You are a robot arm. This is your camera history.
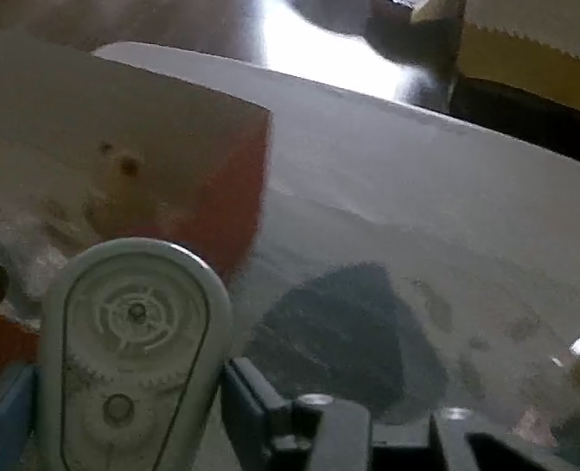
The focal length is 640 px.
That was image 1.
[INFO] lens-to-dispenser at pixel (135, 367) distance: 13.2 cm
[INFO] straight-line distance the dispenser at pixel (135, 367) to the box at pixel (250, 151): 26.2 cm
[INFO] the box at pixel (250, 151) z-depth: 38.2 cm
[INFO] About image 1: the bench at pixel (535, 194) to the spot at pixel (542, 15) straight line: 140.7 cm
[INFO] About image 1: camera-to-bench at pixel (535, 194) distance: 55.6 cm
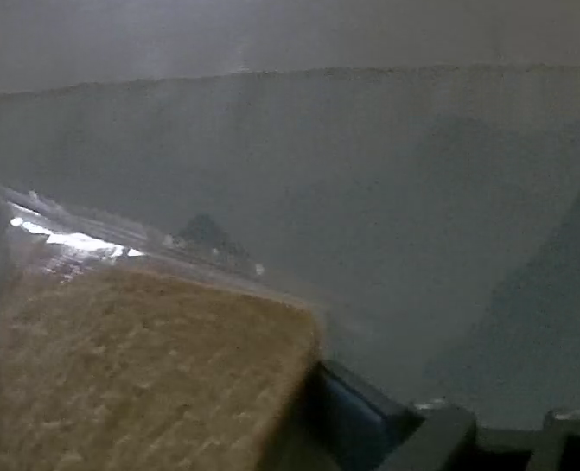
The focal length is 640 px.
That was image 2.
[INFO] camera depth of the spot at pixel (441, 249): 19.2 cm
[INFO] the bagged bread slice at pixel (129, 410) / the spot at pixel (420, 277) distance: 10.0 cm
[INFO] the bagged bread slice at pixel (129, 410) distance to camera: 11.7 cm
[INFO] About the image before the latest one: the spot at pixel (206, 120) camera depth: 41.7 cm
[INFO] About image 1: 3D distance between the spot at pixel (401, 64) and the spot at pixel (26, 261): 218.8 cm
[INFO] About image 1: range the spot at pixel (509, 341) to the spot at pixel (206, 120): 25.5 cm
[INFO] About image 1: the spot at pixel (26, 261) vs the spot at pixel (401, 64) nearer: the spot at pixel (26, 261)
